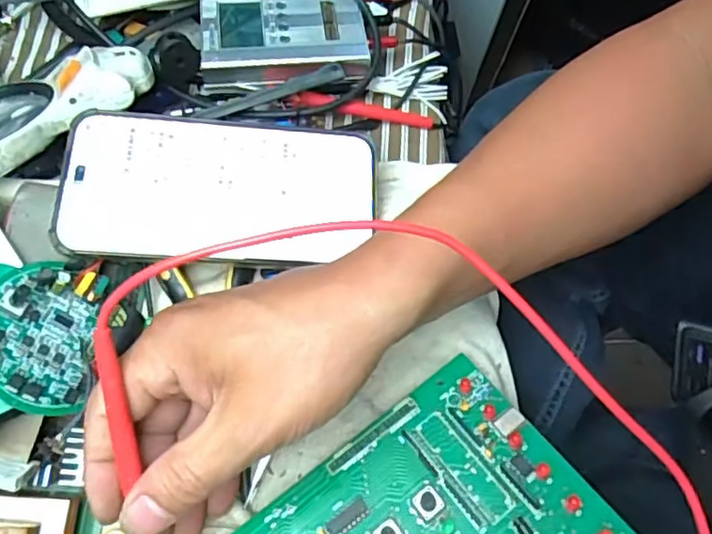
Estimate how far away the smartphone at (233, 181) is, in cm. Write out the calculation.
Edge pixels: (59, 181), (375, 208)
True size across the view ~ 16.6 cm
Size in the image = sqrt((375 - 59)**2 + (208 - 181)**2) = 317 px
Focal length ~ 620 px
Distance from the camera = focal length * true size / size in the image = 620 * 16.6 / 317 = 32.5 cm
